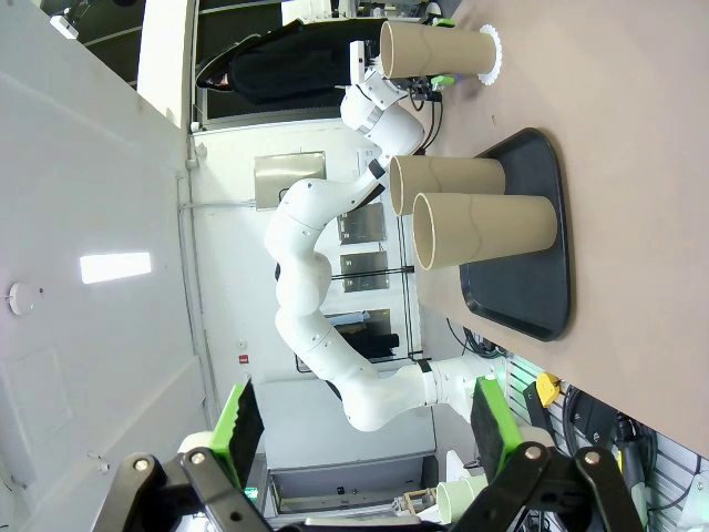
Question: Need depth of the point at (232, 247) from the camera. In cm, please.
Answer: Depth: 454.4cm.

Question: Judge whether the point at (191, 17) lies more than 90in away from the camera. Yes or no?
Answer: Yes

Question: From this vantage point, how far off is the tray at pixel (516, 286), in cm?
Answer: It's 54.7cm away.

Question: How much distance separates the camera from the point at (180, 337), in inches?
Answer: 154.9in or so.

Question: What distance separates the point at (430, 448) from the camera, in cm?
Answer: Approximately 450.6cm.

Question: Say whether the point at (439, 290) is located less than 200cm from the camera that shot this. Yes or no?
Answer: Yes

